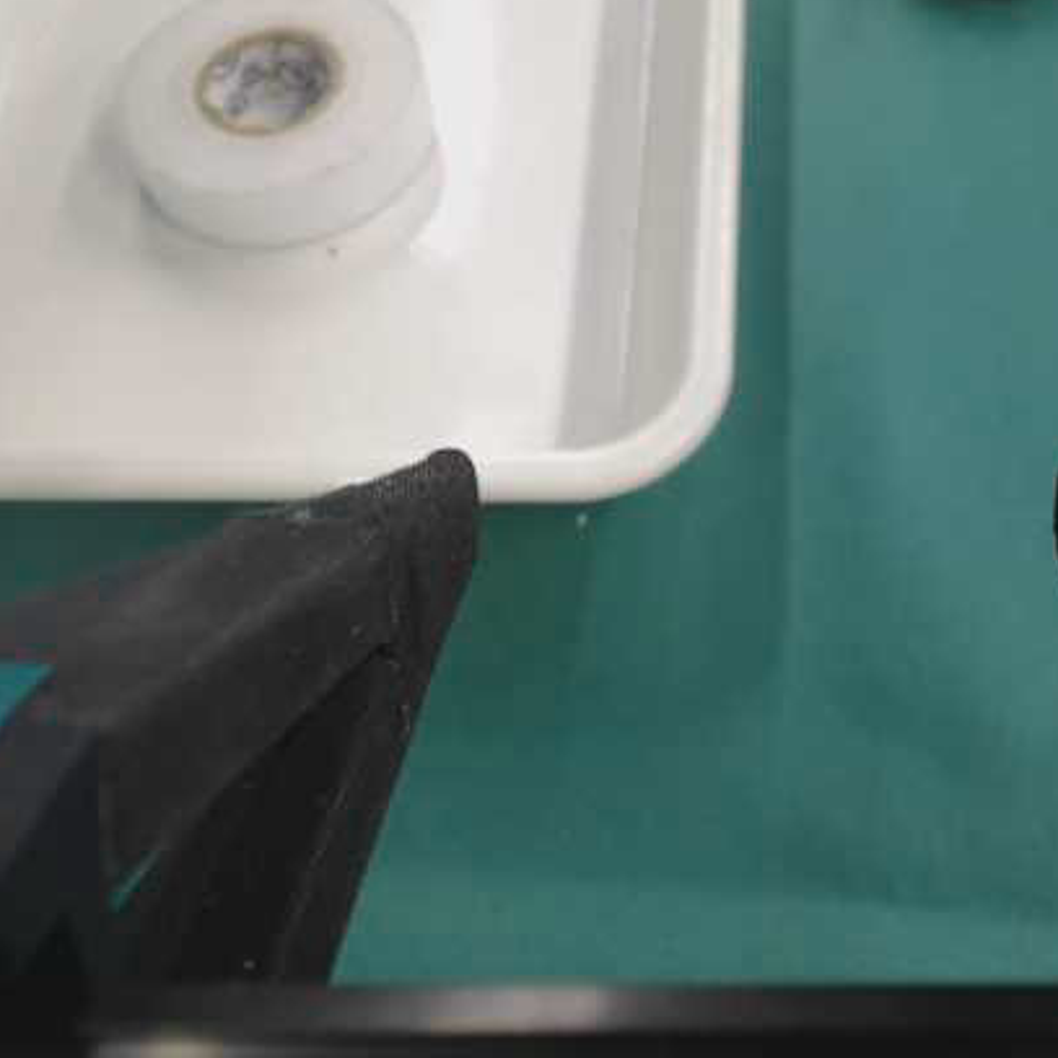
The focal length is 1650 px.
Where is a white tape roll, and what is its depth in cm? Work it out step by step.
Location: (276, 117)
Opposite edges: (127, 150), (424, 76)
Apparent span = sqrt((424 - 127)**2 + (150 - 76)**2) = 306 px
Real span ~ 7.4 cm
Depth = focal length * real span / apparent span = 1650 * 7.4 / 306 = 39.9 cm
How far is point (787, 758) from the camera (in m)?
0.336
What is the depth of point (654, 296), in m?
0.388
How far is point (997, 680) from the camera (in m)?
0.344
